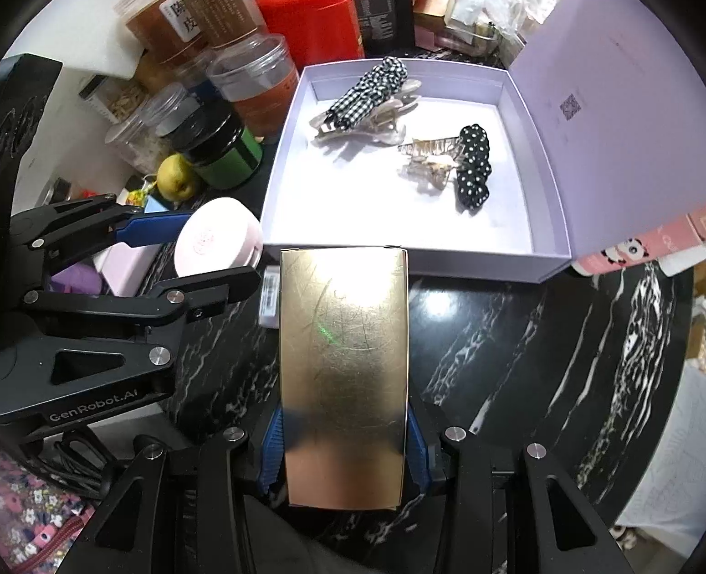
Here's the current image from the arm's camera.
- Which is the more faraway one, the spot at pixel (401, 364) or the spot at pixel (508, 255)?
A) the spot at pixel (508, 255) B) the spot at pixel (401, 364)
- A
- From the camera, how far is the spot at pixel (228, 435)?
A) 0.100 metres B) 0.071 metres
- B
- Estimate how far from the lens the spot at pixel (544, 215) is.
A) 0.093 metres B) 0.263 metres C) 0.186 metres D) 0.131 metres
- C
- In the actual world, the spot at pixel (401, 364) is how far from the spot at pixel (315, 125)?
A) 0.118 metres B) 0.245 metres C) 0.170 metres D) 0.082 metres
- B
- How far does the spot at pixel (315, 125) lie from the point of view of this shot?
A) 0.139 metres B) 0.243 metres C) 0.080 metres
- B
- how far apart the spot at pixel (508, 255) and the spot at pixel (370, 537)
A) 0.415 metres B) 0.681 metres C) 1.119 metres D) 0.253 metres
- D
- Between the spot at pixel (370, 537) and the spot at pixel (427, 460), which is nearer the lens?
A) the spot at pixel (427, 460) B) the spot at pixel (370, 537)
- A
